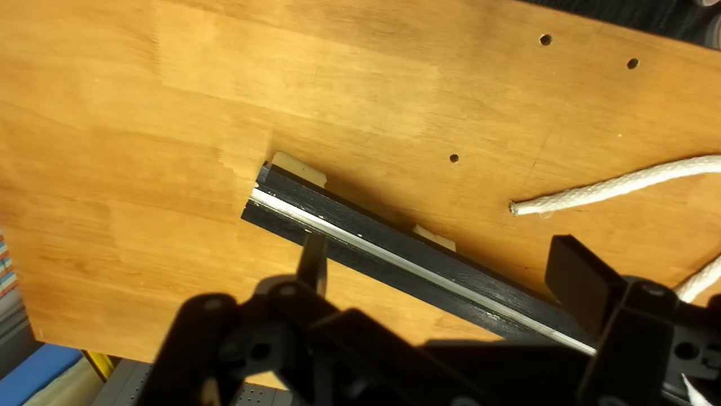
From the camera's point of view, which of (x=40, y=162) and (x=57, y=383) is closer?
(x=40, y=162)

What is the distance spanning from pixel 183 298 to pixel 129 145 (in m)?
0.224

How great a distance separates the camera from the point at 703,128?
391 mm

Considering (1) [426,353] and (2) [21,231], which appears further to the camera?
(2) [21,231]

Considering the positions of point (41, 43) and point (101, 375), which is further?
point (101, 375)

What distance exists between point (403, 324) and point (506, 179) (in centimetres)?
24.6

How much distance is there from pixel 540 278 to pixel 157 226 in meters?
0.470

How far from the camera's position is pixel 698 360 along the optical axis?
0.371 ft

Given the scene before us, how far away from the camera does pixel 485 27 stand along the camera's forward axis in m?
0.361

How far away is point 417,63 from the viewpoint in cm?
38.2

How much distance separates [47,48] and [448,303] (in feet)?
1.579

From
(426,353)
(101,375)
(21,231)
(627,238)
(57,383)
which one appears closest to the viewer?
(426,353)

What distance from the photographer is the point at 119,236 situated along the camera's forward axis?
51.8 cm

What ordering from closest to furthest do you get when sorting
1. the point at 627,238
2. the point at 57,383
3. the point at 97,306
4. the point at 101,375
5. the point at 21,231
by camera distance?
the point at 627,238 → the point at 21,231 → the point at 97,306 → the point at 57,383 → the point at 101,375

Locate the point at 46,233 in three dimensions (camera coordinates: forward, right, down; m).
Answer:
(0.525, -0.401, 0.036)

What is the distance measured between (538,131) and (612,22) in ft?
0.349

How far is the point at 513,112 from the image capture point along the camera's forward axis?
0.398 metres

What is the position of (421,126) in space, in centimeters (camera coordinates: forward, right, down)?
(41.2, 5.9, -7.9)

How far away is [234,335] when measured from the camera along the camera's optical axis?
10.5 cm

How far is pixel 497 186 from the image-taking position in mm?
440

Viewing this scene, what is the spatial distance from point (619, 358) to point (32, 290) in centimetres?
72.3

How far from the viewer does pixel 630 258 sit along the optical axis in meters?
0.474

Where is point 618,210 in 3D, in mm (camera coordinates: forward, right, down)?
(444, 275, 5)
